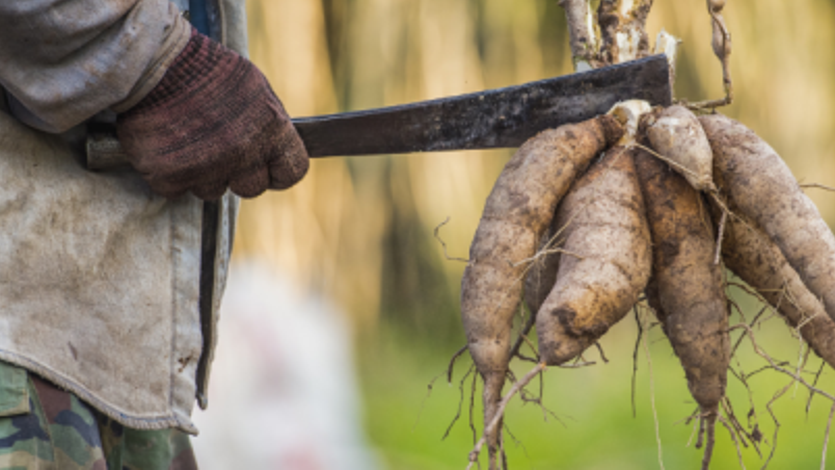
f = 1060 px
<question>Quick check: the brown work glove wider than 5 cm? True or false?</question>
<answer>True</answer>
<question>Determine whether the brown work glove or the machete at (455, 117) is closer to the camera.</question>
<answer>Looks like the brown work glove.</answer>
<question>How far does the machete at (455, 117) extend at its longest?</question>
<answer>Approximately 39.0 cm.</answer>
